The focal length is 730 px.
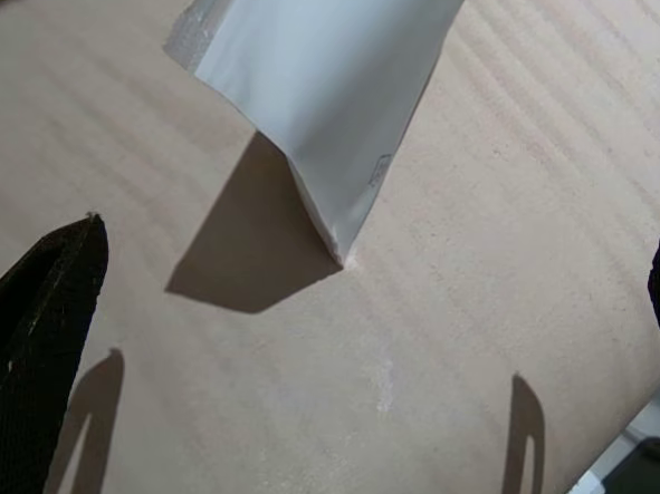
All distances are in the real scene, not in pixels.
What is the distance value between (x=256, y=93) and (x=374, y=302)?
8.2cm

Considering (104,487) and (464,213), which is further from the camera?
(464,213)

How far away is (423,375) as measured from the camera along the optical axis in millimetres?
181

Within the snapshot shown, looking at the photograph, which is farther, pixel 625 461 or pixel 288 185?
pixel 625 461

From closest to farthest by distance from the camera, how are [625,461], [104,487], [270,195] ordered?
1. [104,487]
2. [270,195]
3. [625,461]

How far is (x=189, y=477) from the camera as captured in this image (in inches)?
6.44

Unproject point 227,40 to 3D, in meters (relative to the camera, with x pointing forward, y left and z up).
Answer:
(0.116, 0.016, 0.033)

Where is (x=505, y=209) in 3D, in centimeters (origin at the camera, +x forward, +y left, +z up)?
(20.1, -4.8, 1.0)

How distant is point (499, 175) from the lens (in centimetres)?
20.5

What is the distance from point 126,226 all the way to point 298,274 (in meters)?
0.046

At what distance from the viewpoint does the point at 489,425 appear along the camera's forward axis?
0.586ft

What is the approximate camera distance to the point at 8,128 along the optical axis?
197 millimetres

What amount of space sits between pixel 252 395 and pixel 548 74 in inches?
5.18

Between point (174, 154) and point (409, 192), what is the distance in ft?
0.213

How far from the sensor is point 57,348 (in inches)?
4.07

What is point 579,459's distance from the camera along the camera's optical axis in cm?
18.7

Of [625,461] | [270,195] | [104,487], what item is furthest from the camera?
[625,461]

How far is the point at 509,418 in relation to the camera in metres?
0.180

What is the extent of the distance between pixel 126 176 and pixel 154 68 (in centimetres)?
3.6

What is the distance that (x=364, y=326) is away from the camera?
0.604 ft

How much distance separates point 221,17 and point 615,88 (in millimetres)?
149

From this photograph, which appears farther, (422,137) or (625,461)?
(625,461)

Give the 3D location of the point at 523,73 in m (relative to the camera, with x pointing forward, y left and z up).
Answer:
(0.221, -0.058, 0.052)
